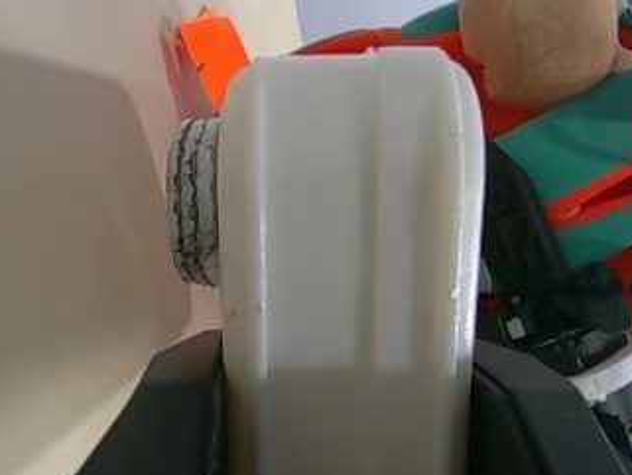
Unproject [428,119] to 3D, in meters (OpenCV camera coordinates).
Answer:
(0.011, -0.012, 0.081)

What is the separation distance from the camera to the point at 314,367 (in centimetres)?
7.9

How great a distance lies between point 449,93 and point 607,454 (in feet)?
0.127

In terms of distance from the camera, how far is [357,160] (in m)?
0.081

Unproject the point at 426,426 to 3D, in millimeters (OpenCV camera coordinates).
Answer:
(11, 19, 79)

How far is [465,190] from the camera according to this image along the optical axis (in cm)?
8.1

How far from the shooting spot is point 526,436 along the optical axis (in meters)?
0.070

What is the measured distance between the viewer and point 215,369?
0.268 feet

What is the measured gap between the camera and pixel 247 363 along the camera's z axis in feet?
0.261

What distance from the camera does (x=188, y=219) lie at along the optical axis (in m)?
0.100

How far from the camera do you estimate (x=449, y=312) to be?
0.079 meters

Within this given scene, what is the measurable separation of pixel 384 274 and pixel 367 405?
1.3 centimetres

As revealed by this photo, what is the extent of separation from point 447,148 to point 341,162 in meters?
0.011

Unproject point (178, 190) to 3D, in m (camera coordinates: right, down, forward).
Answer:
(-0.018, -0.006, 0.102)

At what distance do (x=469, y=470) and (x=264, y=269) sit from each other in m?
0.030

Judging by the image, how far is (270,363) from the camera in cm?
7.9

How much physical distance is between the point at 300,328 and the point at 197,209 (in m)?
0.028
